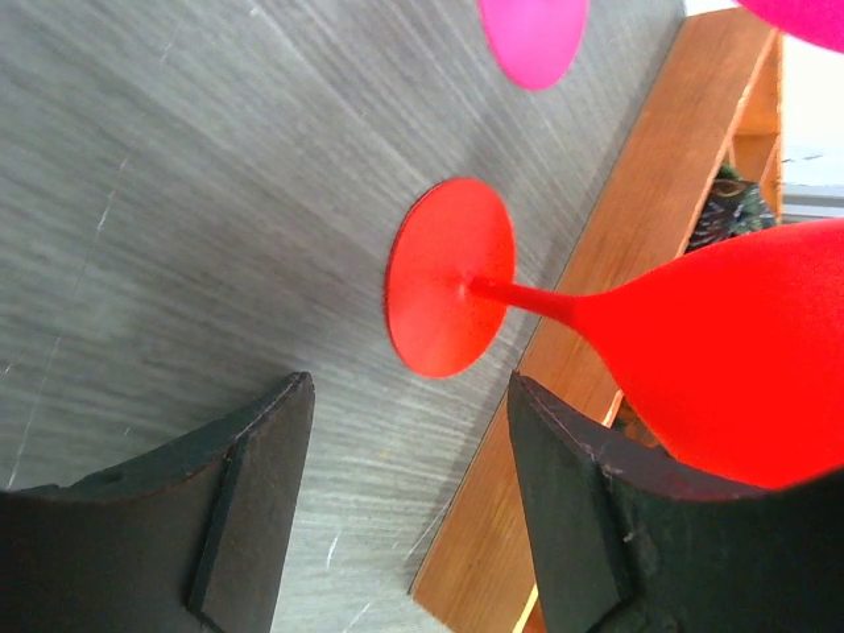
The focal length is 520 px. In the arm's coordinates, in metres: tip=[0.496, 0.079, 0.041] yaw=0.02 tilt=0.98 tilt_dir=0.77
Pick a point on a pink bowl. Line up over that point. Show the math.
Pink bowl: pixel (534, 36)
Spot straight below the gripper: (350, 364)
Gap right in the picture ≈ 0.089 m
Gap up in the picture ≈ 0.109 m
Picture right, in the arm's axes = (cos(yaw), sin(yaw)) = (cos(0.02), sin(0.02)) = (1.000, 0.020)
Picture up, in the arm's axes = (-sin(yaw), cos(yaw)) = (-0.020, 1.000)
Move = gap right × picture right + gap up × picture up = 0.089 × (1.000, 0.020) + 0.109 × (-0.020, 1.000) = (0.087, 0.111) m
Target = tip + move = (0.496, 0.079) + (0.087, 0.111) = (0.583, 0.190) m
Length of the move = √(0.087² + 0.111²) = 0.141 m
Already lined up (within 0.02 m)? 0.141 ≥ 0.02, so no
